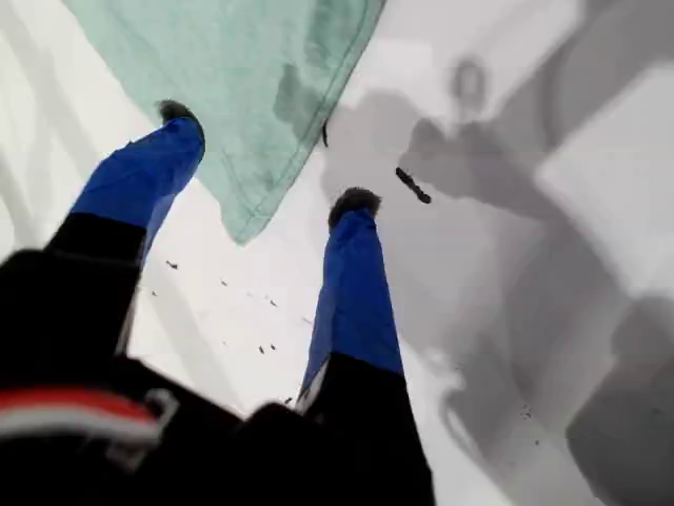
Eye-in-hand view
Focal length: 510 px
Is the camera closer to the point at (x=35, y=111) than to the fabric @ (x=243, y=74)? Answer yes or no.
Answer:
no
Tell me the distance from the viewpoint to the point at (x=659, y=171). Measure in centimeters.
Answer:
12.9 centimeters.
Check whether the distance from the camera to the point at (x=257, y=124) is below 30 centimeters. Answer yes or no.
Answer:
yes
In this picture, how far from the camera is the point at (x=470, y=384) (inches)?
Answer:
Roughly 7.3 inches.
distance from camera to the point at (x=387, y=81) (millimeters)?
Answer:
I'd say 170 millimeters.
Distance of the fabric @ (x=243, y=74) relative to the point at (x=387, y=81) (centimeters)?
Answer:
About 6.6 centimeters apart.
